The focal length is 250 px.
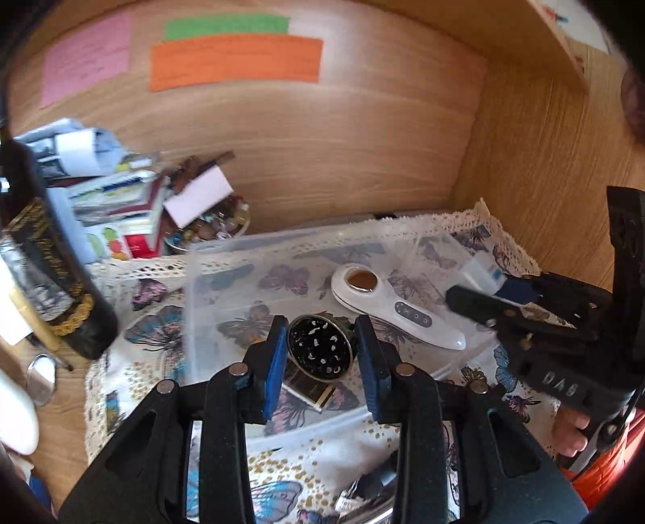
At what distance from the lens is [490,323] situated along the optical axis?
0.112m

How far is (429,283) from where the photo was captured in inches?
11.35

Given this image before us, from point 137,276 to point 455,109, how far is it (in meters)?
0.525

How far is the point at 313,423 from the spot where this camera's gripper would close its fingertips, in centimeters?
9.1

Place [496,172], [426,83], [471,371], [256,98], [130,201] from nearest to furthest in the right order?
[130,201] < [471,371] < [256,98] < [426,83] < [496,172]

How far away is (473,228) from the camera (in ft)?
1.275

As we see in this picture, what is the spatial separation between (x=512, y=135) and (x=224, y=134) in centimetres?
44.6

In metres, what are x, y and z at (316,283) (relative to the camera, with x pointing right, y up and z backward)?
(-0.007, -0.025, -0.267)

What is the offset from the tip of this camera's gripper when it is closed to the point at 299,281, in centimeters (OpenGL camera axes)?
(-2.5, 1.1, -13.6)

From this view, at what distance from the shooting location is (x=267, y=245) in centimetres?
27.2

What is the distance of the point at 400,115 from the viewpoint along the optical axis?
0.317m

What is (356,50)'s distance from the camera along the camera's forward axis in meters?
0.232

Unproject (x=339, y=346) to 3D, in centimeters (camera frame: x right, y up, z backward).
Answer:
(0.8, -4.0, -11.0)

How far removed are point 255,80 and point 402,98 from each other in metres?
0.213

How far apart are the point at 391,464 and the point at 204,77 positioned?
0.406 m

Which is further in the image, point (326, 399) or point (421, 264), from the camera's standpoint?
point (421, 264)

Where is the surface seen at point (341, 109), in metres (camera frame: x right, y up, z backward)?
(0.025, 0.202, -0.288)

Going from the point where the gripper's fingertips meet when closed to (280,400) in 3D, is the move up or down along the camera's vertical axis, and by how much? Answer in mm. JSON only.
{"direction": "down", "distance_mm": 73}

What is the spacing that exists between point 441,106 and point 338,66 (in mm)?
195

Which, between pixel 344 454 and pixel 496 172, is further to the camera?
pixel 496 172

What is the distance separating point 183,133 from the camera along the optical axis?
0.772ft

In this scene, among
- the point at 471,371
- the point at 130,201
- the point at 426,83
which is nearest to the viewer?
the point at 130,201

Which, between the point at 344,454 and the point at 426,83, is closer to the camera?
the point at 344,454

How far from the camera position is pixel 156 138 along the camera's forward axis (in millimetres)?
223

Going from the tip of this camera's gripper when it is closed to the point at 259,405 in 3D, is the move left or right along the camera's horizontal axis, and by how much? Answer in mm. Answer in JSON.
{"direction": "left", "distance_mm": 20}

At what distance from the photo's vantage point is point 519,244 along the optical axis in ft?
1.072

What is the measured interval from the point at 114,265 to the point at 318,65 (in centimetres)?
32.0
